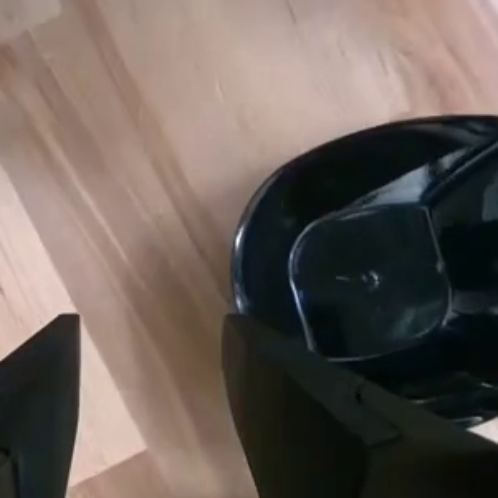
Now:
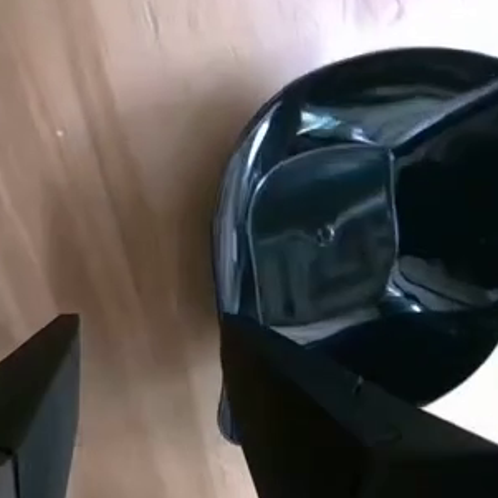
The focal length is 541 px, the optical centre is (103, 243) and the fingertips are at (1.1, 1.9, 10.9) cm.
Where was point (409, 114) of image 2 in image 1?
[430, 172]
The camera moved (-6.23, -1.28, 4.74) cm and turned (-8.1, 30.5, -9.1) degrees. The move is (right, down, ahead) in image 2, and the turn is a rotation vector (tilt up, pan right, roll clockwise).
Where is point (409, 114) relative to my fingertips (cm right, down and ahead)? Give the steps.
Match in image 1: (430, 172)
Lens distortion: small
With the camera's turn undone = (430, 172) rotated by (8.1, -30.5, 9.1) degrees = (124, 133)
Shift in x = 124 - 409 = -285 px
Pixels from centre = 124 - 103 = 21 px
Depth = (focal length * move right - pixels from centre * move ahead) / shift = (541 * (-6.23) - 21 * 4.74) / (-285) = (-3370.43 - 99.54) / (-285) = -3469.97 / (-285) = 12.2 cm
Right of the camera = (x - centre x) * depth / focal length = (409 - 103) * 12.2 / 541 = 6.9 cm
Down from the camera = (y - centre y) * depth / focal length = (114 - 243) * 12.2 / 541 = -2.9 cm
Offset = (right, down, depth) - fingertips = (6.9, -2.9, 12.2) - (1.1, 1.9, 10.9) = (5.8, -4.8, 1.3) cm
Between the fingers? no
